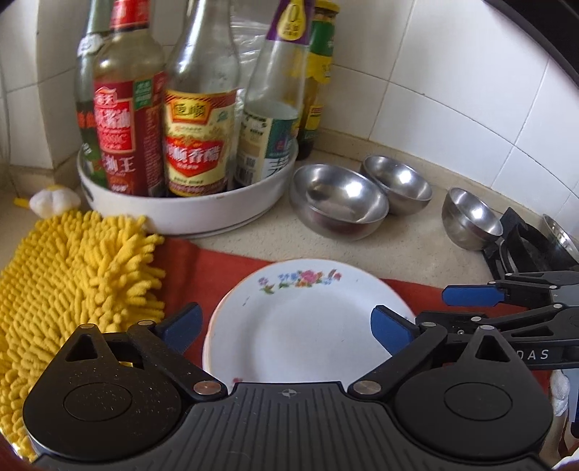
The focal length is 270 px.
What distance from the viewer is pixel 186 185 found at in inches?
8.77

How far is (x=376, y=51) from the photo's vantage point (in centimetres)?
33.8

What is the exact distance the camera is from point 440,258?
323mm

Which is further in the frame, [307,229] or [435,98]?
[435,98]

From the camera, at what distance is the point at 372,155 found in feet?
1.22

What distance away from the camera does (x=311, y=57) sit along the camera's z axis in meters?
0.30

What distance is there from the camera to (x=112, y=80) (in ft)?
0.44

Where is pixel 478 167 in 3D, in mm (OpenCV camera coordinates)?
(398, -166, 447)

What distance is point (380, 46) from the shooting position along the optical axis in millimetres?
331

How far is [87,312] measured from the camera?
16.2cm

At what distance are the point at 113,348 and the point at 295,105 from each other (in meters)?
0.25

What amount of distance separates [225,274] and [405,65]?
42.7 centimetres

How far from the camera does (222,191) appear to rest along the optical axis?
0.832 ft

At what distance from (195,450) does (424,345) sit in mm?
75

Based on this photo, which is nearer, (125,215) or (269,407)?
(269,407)

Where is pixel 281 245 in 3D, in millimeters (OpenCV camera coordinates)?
(-7, -1, 281)

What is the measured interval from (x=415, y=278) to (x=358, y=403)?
269 mm

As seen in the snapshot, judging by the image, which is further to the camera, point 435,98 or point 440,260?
point 435,98

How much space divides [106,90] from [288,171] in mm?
207

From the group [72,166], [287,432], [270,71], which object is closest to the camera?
[287,432]

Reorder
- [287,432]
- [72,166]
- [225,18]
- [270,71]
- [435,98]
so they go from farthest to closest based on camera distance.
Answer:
1. [435,98]
2. [72,166]
3. [270,71]
4. [225,18]
5. [287,432]

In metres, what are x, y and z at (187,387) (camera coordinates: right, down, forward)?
(-0.026, 0.036, 0.059)

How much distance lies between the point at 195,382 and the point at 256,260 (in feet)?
0.64
